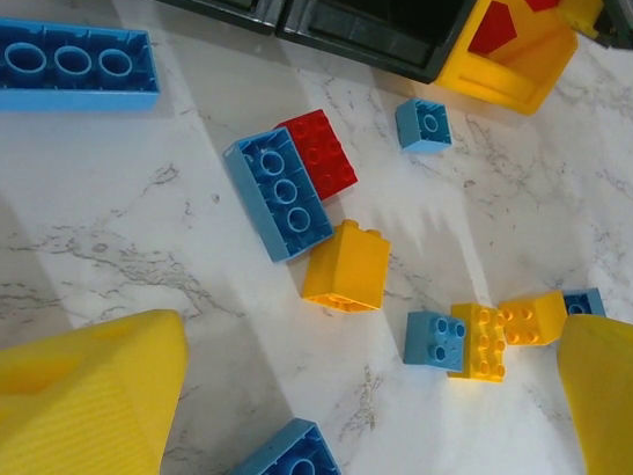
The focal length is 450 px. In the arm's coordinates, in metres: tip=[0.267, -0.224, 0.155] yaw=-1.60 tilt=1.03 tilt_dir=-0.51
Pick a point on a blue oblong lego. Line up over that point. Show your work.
Blue oblong lego: at (278, 194)
Going straight down, the gripper lands at: (174, 344)
Error right in the image ≈ 0.037 m
Error up in the image ≈ 0.077 m
Image right, in the arm's axes = (cos(yaw), sin(yaw)) = (cos(-1.60), sin(-1.60)) = (-0.029, -1.000)
Image up, in the arm's axes = (-sin(yaw), cos(yaw)) = (1.000, -0.029)
Move = error right · image right + error up · image up = 0.037 · (-0.029, -1.000) + 0.077 · (1.000, -0.029) = (0.076, -0.039) m
Target = tip + move = (0.267, -0.224) + (0.076, -0.039) = (0.343, -0.263) m
Length of the move = √(0.076² + (-0.039)²) = 0.085 m
Already lined up (within 0.02 m)? 0.085 ≥ 0.02, so no
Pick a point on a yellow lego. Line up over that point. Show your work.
Yellow lego: at (347, 269)
Going straight down, the gripper lands at: (174, 344)
Error right in the image ≈ 0.071 m
Error up in the image ≈ 0.039 m
Image right, in the arm's axes = (cos(yaw), sin(yaw)) = (cos(-1.60), sin(-1.60)) = (-0.029, -1.000)
Image up, in the arm's axes = (-sin(yaw), cos(yaw)) = (1.000, -0.029)
Move = error right · image right + error up · image up = 0.071 · (-0.029, -1.000) + 0.039 · (1.000, -0.029) = (0.037, -0.072) m
Target = tip + move = (0.267, -0.224) + (0.037, -0.072) = (0.304, -0.296) m
Length of the move = √(0.037² + (-0.072)²) = 0.081 m
Already lined up (within 0.02 m)? 0.081 ≥ 0.02, so no
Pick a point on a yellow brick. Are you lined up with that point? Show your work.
Yellow brick: at (535, 319)
Going straight down, the gripper lands at: (174, 344)
Error right in the image ≈ 0.231 m
Error up in the image ≈ 0.024 m
Image right, in the arm's axes = (cos(yaw), sin(yaw)) = (cos(-1.60), sin(-1.60)) = (-0.029, -1.000)
Image up, in the arm's axes = (-sin(yaw), cos(yaw)) = (1.000, -0.029)
Move = error right · image right + error up · image up = 0.231 · (-0.029, -1.000) + 0.024 · (1.000, -0.029) = (0.017, -0.232) m
Target = tip + move = (0.267, -0.224) + (0.017, -0.232) = (0.284, -0.456) m
Length of the move = √(0.017² + (-0.232)²) = 0.233 m
Lined up (within 0.02 m)? 0.233 ≥ 0.02, so no
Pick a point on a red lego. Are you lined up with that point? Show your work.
Red lego: at (318, 147)
Going straight down, the gripper lands at: (174, 344)
Error right in the image ≈ 0.055 m
Error up in the image ≈ 0.107 m
Image right, in the arm's axes = (cos(yaw), sin(yaw)) = (cos(-1.60), sin(-1.60)) = (-0.029, -1.000)
Image up, in the arm's axes = (-sin(yaw), cos(yaw)) = (1.000, -0.029)
Move = error right · image right + error up · image up = 0.055 · (-0.029, -1.000) + 0.107 · (1.000, -0.029) = (0.105, -0.058) m
Target = tip + move = (0.267, -0.224) + (0.105, -0.058) = (0.372, -0.282) m
Length of the move = √(0.105² + (-0.058)²) = 0.120 m
Lined up (within 0.02 m)? 0.120 ≥ 0.02, so no
